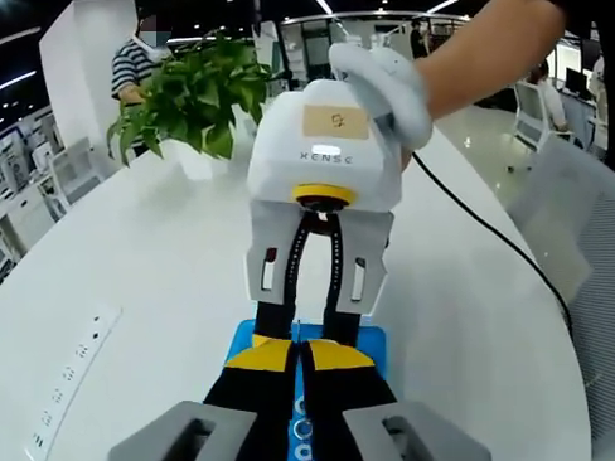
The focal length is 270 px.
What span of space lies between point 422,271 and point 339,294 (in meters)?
0.190

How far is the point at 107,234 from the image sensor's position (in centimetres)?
47.4

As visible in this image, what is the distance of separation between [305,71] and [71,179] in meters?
5.541

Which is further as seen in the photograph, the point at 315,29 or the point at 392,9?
the point at 315,29

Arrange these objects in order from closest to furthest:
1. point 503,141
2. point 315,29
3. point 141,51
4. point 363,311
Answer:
point 363,311 < point 141,51 < point 503,141 < point 315,29

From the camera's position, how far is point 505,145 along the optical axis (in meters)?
2.596

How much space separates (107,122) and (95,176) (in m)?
0.738

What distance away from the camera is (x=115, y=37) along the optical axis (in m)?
1.829

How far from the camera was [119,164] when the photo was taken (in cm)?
206.6

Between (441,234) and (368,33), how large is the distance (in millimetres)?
6335

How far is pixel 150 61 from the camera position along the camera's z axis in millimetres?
1022

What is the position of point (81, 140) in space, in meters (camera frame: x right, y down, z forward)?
(-1.993, -0.776, 1.615)

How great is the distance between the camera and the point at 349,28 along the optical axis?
4696mm

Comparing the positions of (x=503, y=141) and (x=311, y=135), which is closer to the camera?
(x=311, y=135)

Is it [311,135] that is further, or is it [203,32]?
[203,32]

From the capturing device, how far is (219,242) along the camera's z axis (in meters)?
0.400

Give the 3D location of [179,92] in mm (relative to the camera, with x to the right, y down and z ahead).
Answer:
(-249, -269, 427)

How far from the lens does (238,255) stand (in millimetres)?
371

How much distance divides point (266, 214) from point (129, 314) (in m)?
0.286

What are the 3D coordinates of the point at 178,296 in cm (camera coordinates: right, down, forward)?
(-17.0, 8.9, 31.6)

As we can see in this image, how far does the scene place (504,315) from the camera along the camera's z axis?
0.734 feet

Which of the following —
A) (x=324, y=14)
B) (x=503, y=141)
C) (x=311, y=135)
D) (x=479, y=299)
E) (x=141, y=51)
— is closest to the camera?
(x=311, y=135)

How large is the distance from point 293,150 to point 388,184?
42 mm
